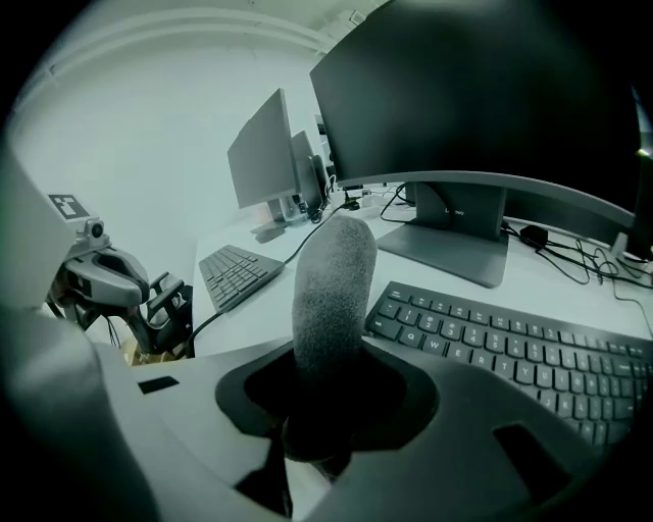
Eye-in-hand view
| closest to lens, the point at (278, 266) or the cloth @ (332, 297) | The cloth @ (332, 297). |
| deeper of the point at (446, 141) and the point at (346, 210) | The point at (346, 210). |
| depth of the point at (356, 259) | 9.8 cm. |
| the point at (301, 125) camera depth | 147.6 cm. |
| depth of the point at (370, 296) | 18.4 cm. |
| the point at (243, 127) depth (from camera) | 45.3 cm. |
